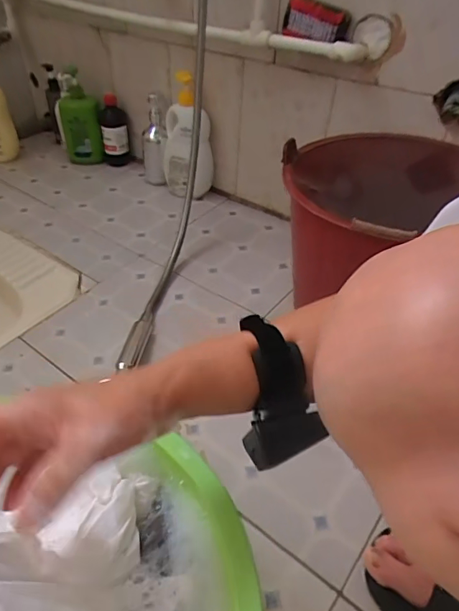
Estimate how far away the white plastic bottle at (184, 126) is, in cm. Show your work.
Edge pixels: (184, 69), (184, 196)
True size ≈ 29.0 cm
Apparent size = 196 - 69 = 127 px
Focal length ≈ 450 px
Distance from the camera = focal length * true size / apparent size = 450 * 29.0 / 127 = 102.8 cm
